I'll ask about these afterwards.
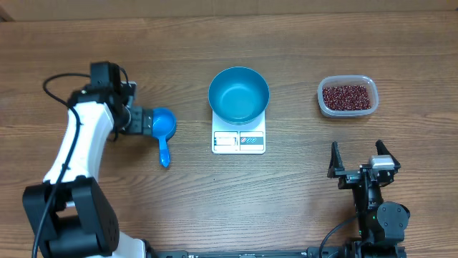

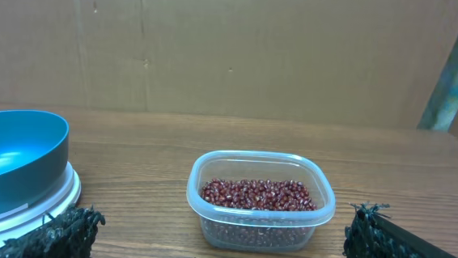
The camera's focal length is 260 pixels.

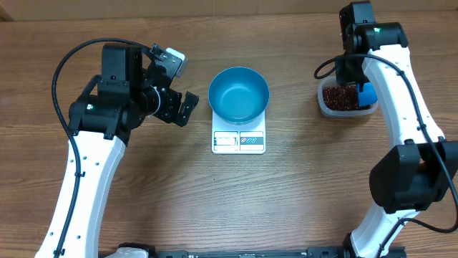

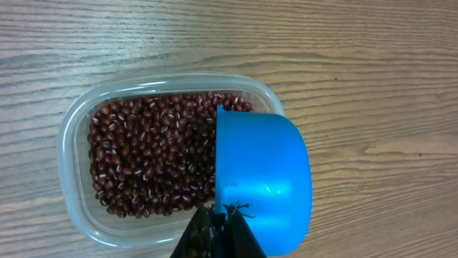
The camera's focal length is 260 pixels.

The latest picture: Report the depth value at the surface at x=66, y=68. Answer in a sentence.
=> The surface at x=66, y=68 lies at roughly 8.3 inches from the camera.
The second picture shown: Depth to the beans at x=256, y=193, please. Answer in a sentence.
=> Along the camera's viewing axis, the beans at x=256, y=193 is 12.4 inches out.
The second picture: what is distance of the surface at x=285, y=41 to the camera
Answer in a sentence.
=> Along the camera's viewing axis, the surface at x=285, y=41 is 22.1 inches out.
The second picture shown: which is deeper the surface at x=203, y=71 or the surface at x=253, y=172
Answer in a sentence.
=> Of the two, the surface at x=203, y=71 and the surface at x=253, y=172, the farther is the surface at x=203, y=71.
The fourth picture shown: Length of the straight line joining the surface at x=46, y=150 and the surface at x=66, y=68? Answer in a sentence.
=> Taking depth into account, the surface at x=46, y=150 and the surface at x=66, y=68 are 2.8 inches apart.
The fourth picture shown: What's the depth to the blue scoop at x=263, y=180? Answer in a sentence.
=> Seen from the camera, the blue scoop at x=263, y=180 lies at a depth of 4.4 inches.
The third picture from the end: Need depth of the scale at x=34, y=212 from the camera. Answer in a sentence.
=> The estimated depth of the scale at x=34, y=212 from the camera is 11.0 inches.
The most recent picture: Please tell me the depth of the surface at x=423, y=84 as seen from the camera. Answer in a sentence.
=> The z-distance from the camera to the surface at x=423, y=84 is 14.4 inches.
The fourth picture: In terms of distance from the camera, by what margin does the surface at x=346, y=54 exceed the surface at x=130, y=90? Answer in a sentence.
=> Measured from the camera, the surface at x=346, y=54 sits behind the surface at x=130, y=90 by 5.7 inches.
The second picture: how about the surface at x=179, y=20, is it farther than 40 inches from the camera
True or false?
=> False
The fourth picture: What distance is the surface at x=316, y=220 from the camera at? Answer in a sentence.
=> Relative to the camera, the surface at x=316, y=220 sits at a depth of 13.0 inches.
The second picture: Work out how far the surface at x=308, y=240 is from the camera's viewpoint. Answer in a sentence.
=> Along the camera's viewing axis, the surface at x=308, y=240 is 11.3 inches out.
